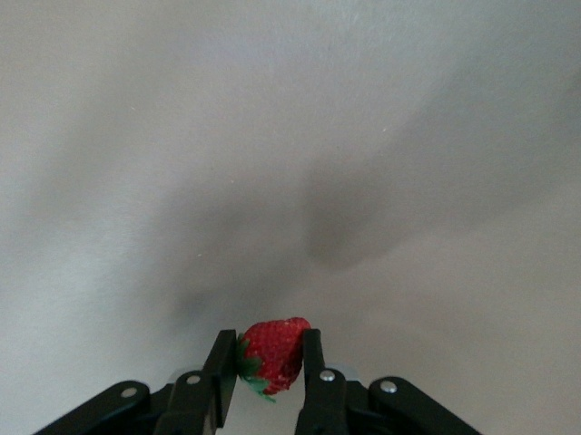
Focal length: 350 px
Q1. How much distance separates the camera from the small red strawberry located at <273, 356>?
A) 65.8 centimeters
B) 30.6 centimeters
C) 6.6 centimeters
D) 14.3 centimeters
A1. D)

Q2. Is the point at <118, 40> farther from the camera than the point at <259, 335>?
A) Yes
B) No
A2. A)

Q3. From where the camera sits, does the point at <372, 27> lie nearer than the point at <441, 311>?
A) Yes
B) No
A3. A)

